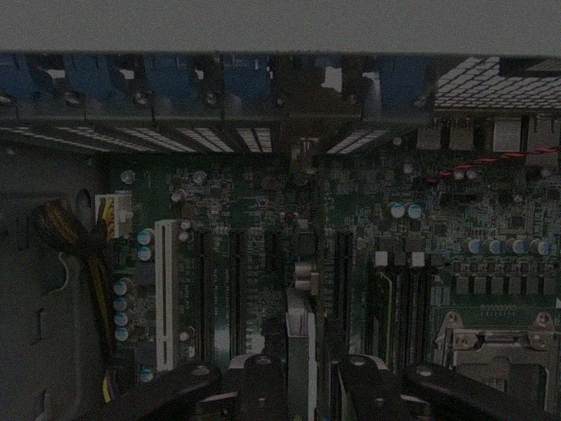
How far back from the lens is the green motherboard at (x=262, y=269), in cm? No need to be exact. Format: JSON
{"estimate_cm": 22}

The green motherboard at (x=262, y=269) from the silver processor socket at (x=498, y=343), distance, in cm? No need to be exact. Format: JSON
{"estimate_cm": 15}

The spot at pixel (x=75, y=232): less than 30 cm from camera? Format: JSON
{"estimate": true}

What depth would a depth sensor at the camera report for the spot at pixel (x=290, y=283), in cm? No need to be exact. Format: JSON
{"estimate_cm": 22}

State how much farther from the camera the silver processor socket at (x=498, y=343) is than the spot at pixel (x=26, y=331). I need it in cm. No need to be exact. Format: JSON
{"estimate_cm": 6}

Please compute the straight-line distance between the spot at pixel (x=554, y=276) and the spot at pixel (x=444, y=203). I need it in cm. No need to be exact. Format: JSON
{"estimate_cm": 8}

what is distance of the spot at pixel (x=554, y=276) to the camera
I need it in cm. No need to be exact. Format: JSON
{"estimate_cm": 22}

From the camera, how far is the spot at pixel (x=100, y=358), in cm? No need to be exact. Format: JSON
{"estimate_cm": 22}

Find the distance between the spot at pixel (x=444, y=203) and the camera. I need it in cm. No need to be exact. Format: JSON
{"estimate_cm": 22}

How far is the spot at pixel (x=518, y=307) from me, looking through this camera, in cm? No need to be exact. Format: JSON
{"estimate_cm": 22}

